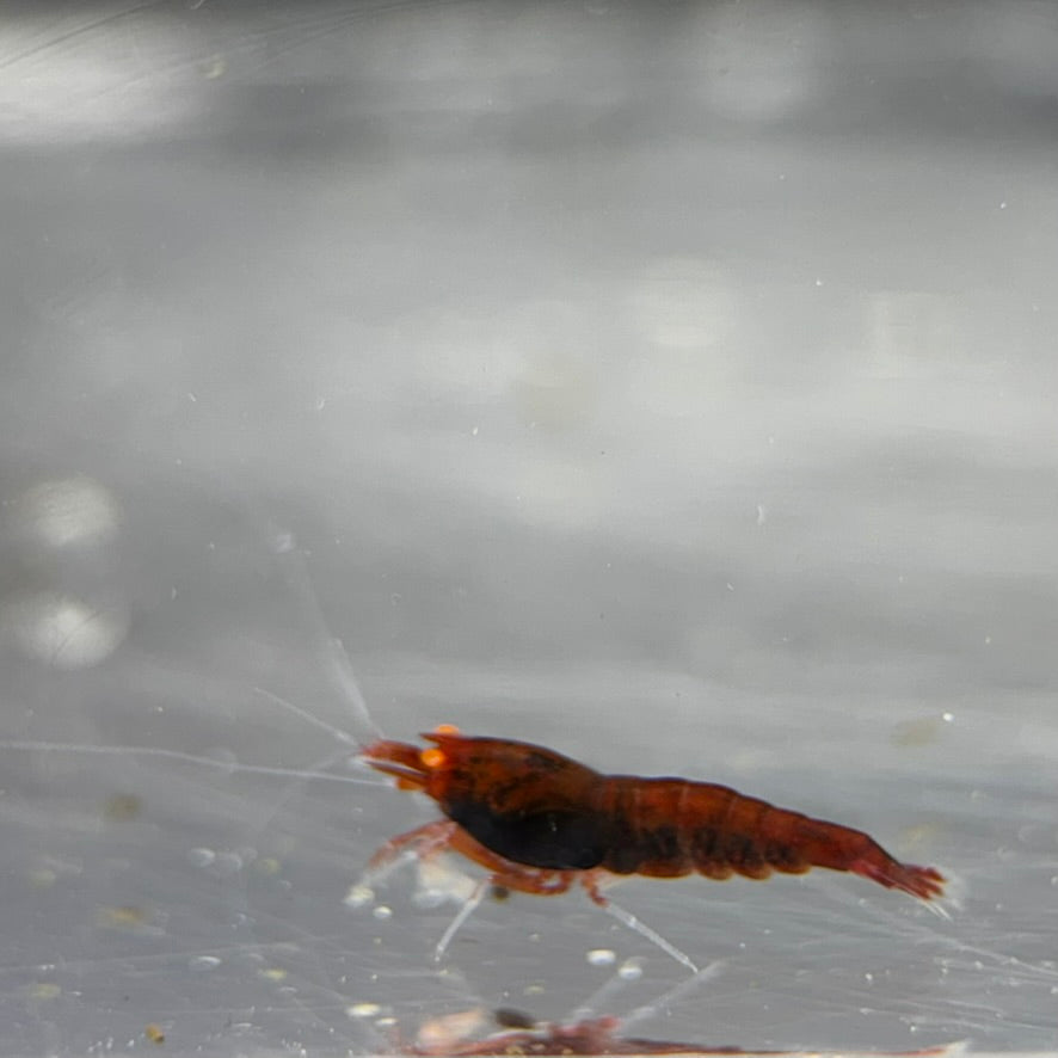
how long the red shrimp is? Report lengths in mm. Digits only. 22
open gripper how much for the red shrimp? Report lengths in mm. Digits only. 5
What's the distance from my viewpoint to the red shrimp? Report lengths in mm. Digits only. 55
